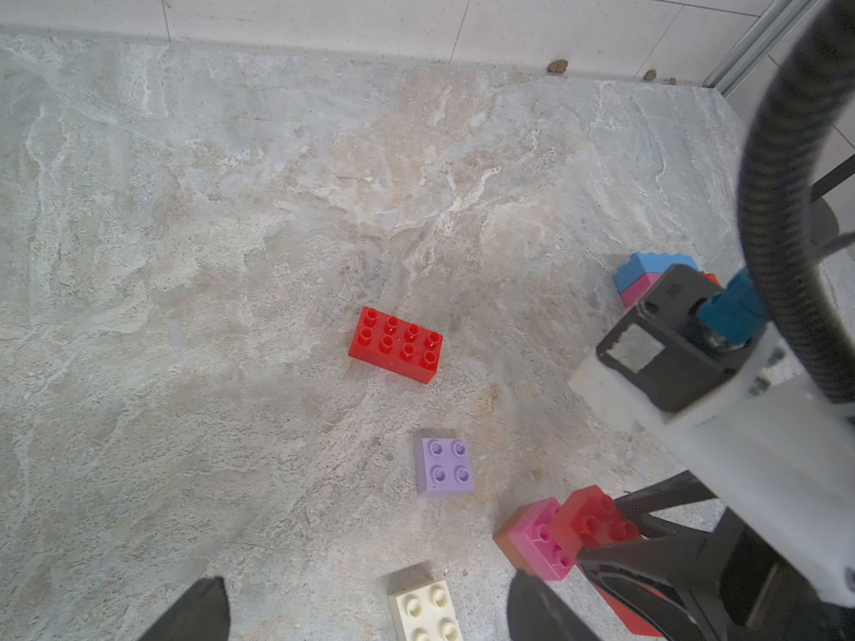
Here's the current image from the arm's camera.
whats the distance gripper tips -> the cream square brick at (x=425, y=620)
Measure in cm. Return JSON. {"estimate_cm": 15.6}
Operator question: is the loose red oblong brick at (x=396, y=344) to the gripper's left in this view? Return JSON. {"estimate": false}
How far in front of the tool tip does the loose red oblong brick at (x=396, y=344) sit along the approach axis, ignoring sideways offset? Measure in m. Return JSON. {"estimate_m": 0.195}
